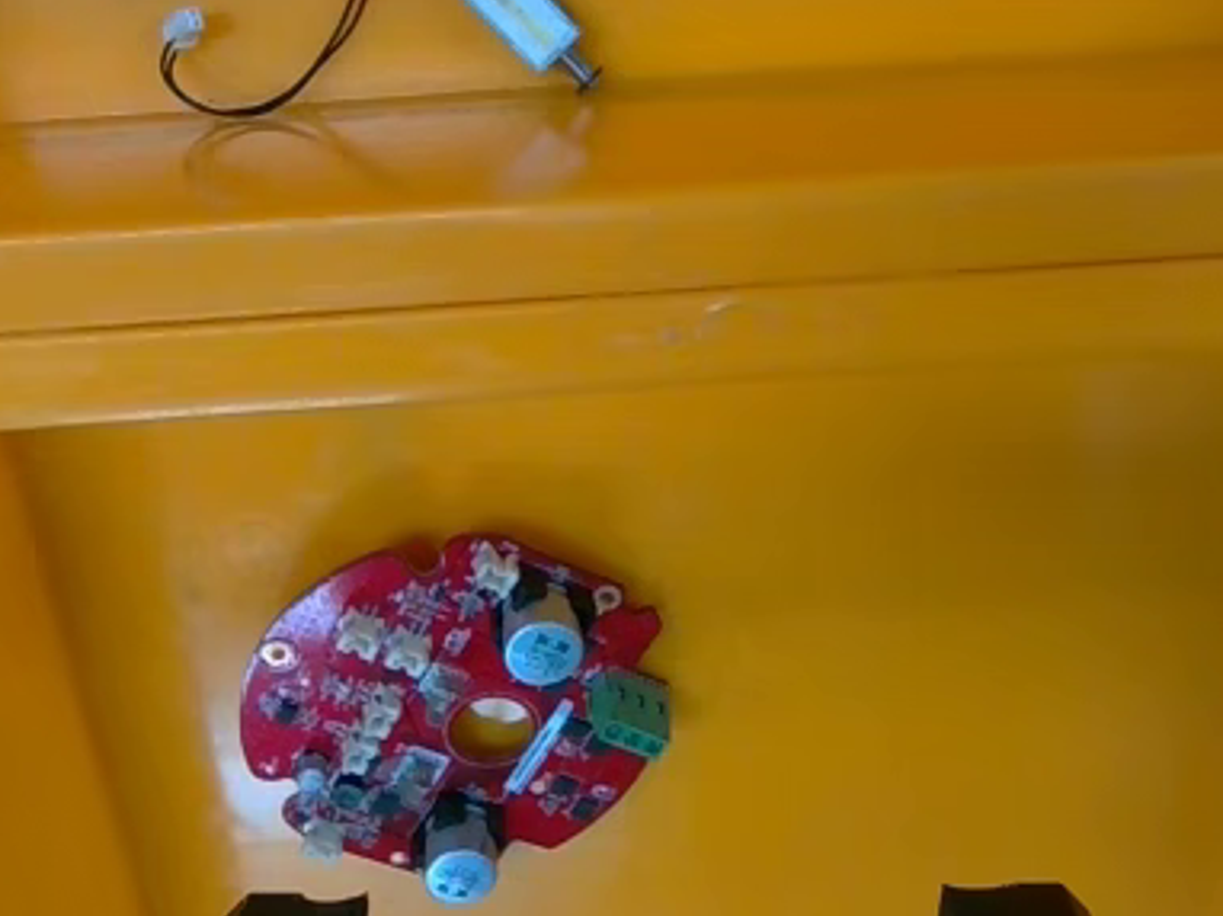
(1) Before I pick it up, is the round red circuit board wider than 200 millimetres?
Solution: No.
